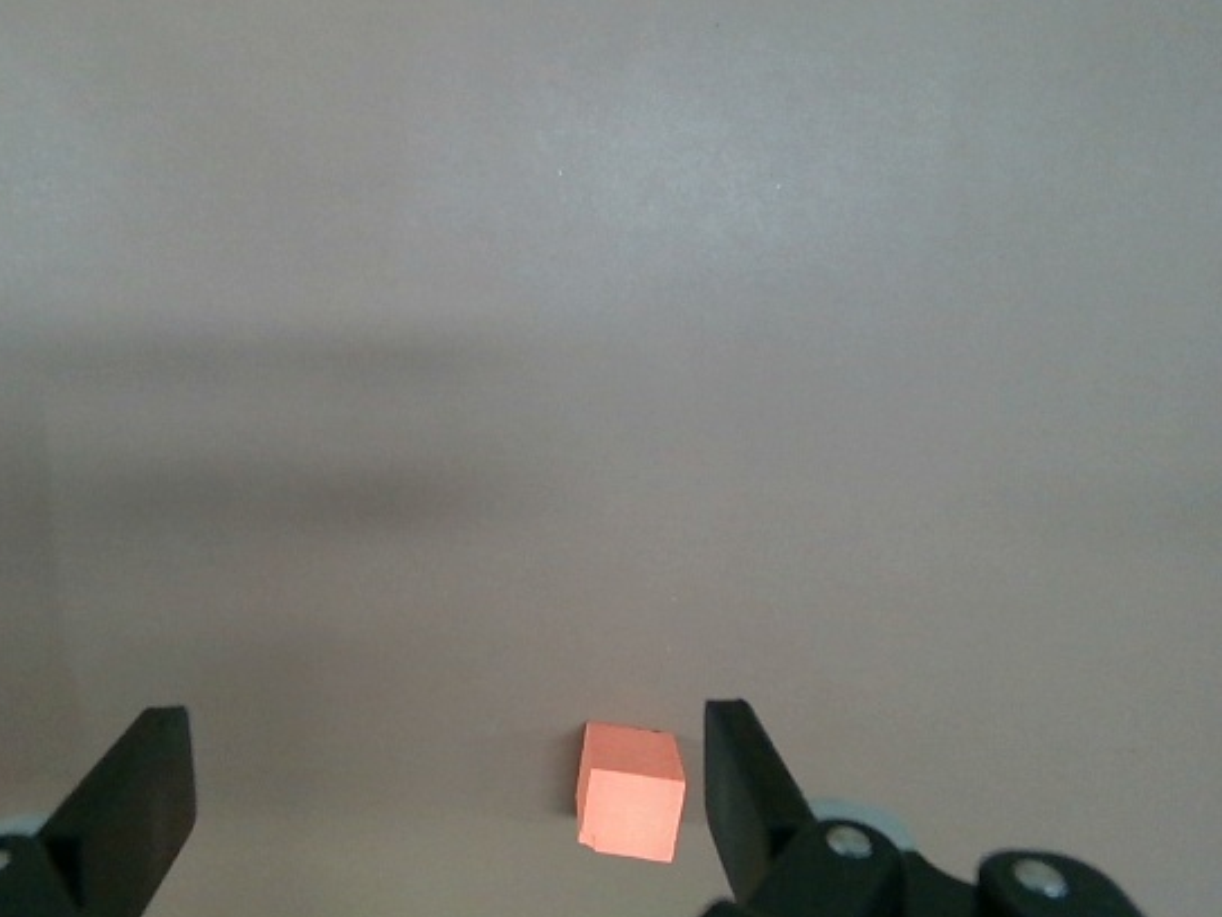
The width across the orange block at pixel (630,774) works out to 6.7 cm.
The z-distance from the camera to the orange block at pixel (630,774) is 55.4 cm.
